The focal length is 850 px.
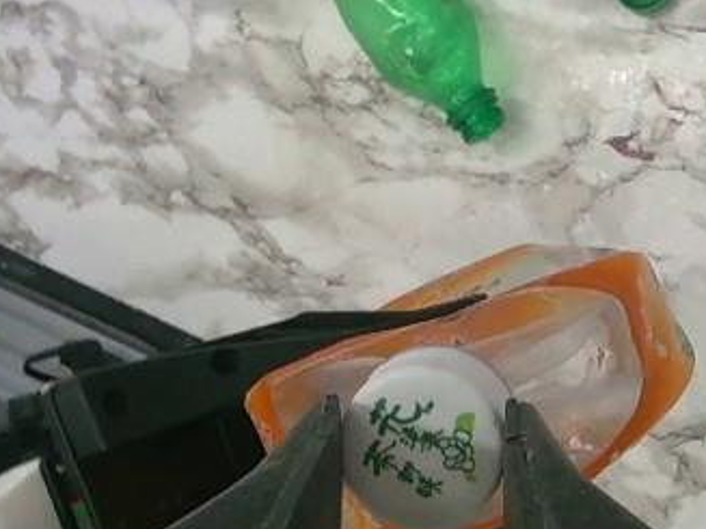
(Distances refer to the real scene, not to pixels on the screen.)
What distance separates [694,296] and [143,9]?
1.370 ft

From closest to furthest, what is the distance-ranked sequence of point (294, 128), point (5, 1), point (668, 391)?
1. point (668, 391)
2. point (294, 128)
3. point (5, 1)

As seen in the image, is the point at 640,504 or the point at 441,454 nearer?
the point at 441,454

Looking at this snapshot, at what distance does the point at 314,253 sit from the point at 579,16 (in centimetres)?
22.1

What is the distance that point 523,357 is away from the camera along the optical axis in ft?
0.632

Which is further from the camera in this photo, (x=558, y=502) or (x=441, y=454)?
(x=441, y=454)

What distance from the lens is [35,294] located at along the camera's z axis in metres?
0.703

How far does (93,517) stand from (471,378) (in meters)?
0.131

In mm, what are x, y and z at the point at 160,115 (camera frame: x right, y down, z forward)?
(-131, -103, 616)

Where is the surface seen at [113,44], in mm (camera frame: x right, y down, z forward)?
(-167, -155, 633)

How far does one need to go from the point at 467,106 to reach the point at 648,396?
289 mm

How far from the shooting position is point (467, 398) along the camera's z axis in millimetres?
141

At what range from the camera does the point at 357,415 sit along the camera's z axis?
145mm

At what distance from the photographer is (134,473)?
0.784 feet

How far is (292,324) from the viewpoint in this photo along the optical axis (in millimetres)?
297

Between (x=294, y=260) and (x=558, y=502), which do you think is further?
(x=294, y=260)

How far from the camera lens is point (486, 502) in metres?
0.141

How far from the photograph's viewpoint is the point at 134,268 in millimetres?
642

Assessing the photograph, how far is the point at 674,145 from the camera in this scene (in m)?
0.435

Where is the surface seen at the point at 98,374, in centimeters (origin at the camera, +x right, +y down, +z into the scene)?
(-6.6, 2.9, 23.1)

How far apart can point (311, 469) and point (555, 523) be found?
35mm

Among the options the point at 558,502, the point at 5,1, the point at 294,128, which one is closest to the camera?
the point at 558,502
